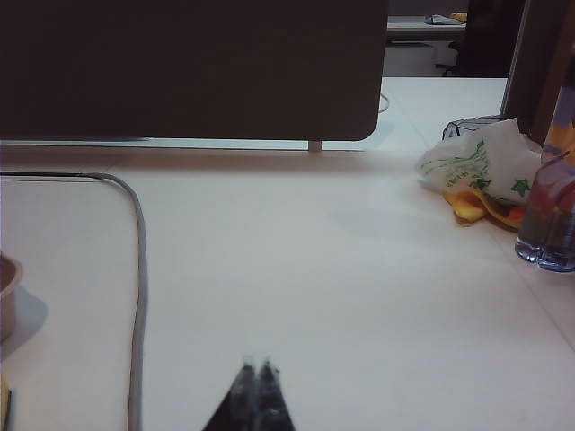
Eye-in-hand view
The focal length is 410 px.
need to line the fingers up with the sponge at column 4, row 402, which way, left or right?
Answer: left
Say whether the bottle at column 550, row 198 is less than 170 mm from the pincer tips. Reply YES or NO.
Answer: NO
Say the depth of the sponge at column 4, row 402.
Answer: 265 mm
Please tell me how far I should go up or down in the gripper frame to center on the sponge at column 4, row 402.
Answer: down 162 mm
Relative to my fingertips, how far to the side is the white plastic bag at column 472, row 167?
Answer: right 206 mm
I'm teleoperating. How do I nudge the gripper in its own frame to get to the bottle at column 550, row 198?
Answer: right 231 mm, down 96 mm, forward 258 mm
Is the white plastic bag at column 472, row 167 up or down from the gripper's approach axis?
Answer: down
